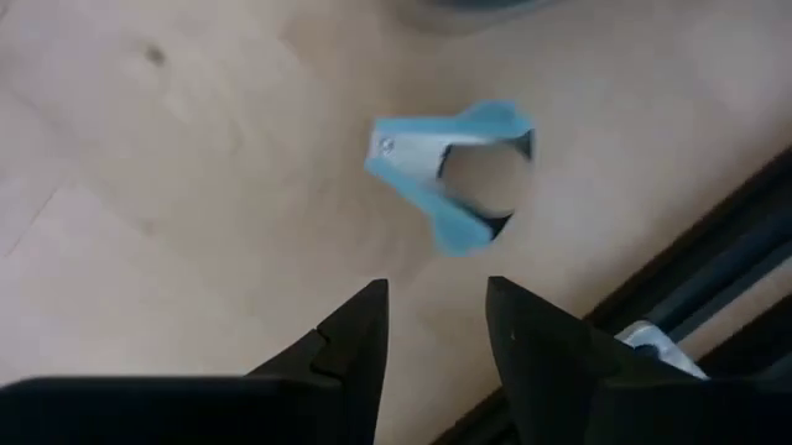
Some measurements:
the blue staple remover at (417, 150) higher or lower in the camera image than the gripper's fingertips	higher
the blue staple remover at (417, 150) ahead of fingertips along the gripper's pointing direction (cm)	4.3
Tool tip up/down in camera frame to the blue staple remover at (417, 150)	up
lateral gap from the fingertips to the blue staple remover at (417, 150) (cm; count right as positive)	-0.4
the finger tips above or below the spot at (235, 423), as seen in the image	above
